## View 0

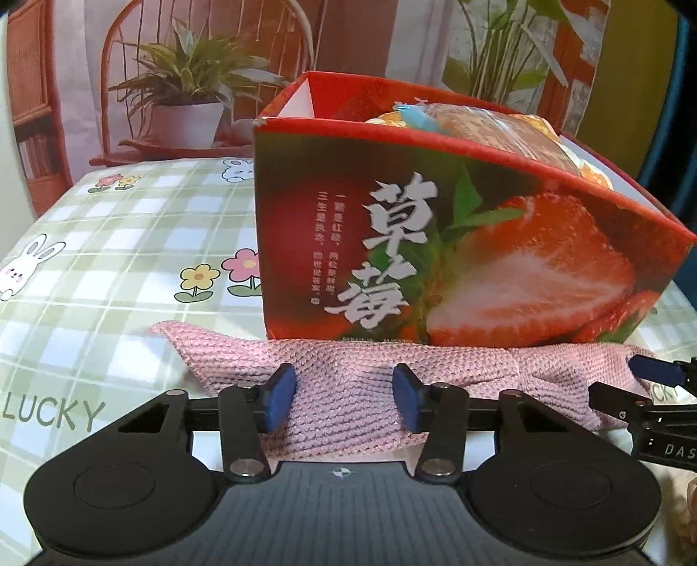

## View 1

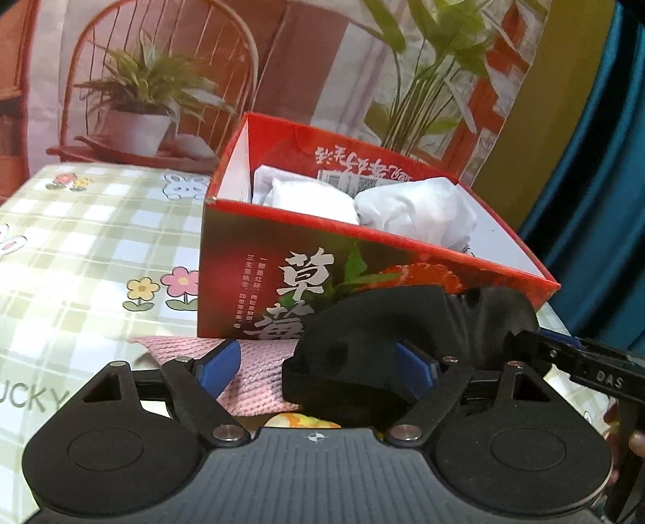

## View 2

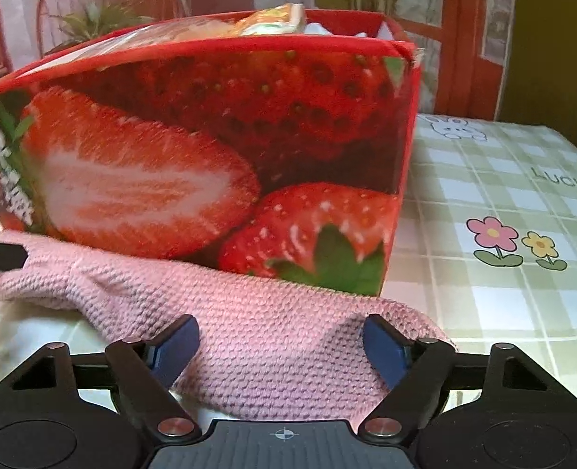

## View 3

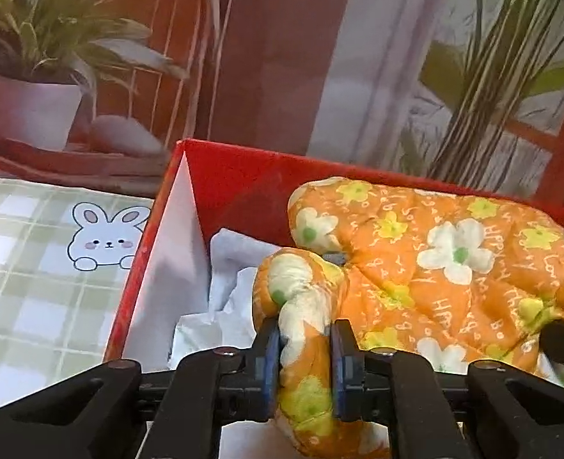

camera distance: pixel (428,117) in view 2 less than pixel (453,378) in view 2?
No.
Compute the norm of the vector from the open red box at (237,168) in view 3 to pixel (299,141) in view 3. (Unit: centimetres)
21.7
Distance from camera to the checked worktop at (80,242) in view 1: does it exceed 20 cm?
Yes.
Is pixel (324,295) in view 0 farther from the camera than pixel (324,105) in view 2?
Yes.
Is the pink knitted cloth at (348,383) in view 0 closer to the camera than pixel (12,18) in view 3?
Yes.
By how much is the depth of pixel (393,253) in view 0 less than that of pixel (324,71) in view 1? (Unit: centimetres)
28.5
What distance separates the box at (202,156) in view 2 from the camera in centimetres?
14.8
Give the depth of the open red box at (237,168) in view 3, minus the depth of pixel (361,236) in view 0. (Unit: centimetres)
15.3
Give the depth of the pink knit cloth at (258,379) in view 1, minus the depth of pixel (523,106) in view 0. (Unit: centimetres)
-24.2
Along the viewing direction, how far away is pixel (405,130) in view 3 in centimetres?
47.4
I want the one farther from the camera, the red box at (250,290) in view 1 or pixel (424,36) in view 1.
pixel (424,36) in view 1
